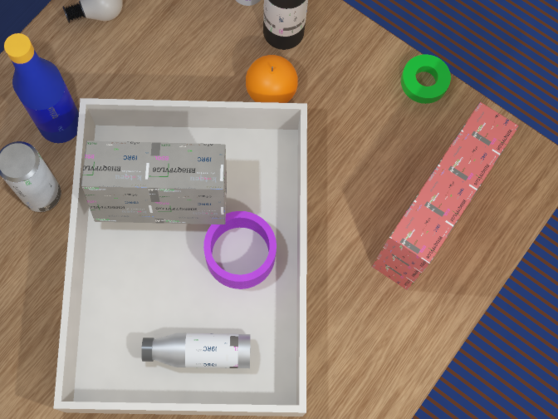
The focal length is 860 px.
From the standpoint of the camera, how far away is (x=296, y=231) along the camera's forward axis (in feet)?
3.837

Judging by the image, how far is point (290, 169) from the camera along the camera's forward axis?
1.195 meters

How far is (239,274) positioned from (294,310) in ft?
0.309

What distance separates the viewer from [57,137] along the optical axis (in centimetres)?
117.9

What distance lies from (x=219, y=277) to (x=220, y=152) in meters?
0.169

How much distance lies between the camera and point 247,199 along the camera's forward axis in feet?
3.874

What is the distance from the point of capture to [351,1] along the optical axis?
2.339m

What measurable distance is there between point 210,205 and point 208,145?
75 mm

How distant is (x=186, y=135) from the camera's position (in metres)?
1.205

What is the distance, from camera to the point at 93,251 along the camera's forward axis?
1.153 meters

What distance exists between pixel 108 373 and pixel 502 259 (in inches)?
21.44

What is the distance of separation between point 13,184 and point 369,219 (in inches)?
18.45

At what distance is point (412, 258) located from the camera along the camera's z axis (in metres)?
1.031

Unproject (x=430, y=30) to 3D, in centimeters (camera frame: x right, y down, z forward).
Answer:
(40.7, -48.0, 232.1)

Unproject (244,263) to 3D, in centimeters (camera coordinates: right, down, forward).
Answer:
(-4.6, 7.3, 115.4)

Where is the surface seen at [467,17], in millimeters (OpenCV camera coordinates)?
(510, -517, 2335)

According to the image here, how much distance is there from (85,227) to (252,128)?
0.267 metres

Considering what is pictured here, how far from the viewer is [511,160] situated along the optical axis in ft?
3.978
